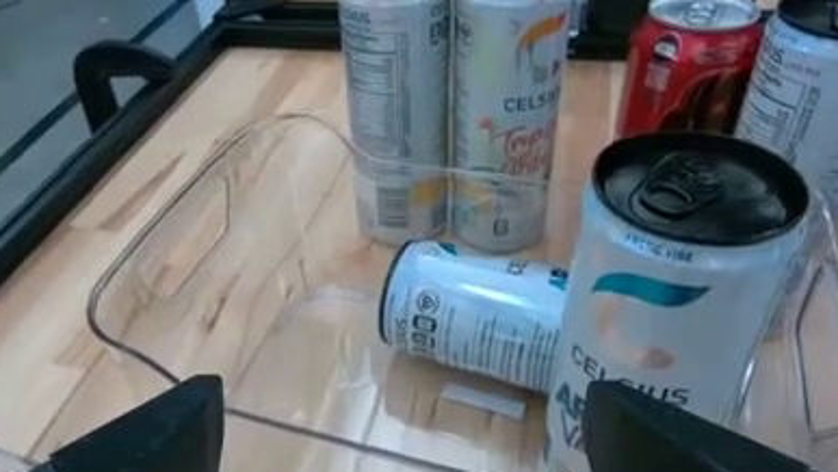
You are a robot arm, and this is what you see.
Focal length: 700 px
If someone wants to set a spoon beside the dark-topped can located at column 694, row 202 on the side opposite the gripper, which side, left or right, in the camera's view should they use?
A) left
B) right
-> B) right
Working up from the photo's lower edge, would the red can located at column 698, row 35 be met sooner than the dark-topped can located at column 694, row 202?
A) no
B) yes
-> A) no
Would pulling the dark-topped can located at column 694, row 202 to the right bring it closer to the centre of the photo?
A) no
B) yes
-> A) no
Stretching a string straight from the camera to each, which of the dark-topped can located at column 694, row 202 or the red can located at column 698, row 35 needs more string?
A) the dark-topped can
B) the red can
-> B) the red can
